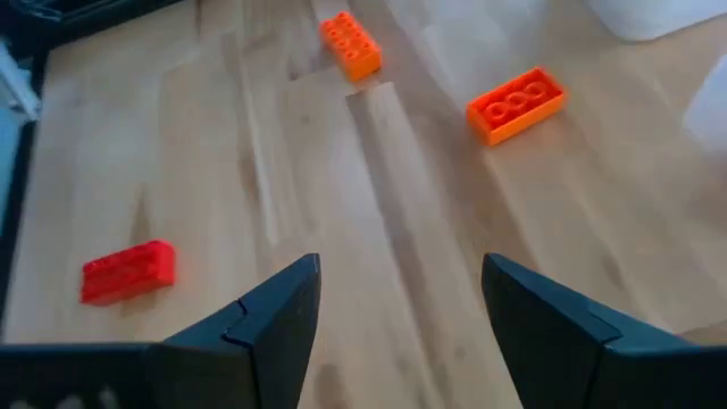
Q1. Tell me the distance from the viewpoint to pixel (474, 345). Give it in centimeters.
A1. Around 22.6cm

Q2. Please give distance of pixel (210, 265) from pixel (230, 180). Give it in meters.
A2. Around 0.073m

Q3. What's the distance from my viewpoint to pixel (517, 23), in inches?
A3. Around 12.7in

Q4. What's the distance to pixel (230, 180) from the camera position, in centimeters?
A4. Around 30.9cm

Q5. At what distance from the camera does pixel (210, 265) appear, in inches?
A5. Around 11.0in

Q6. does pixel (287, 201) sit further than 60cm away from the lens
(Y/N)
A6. N

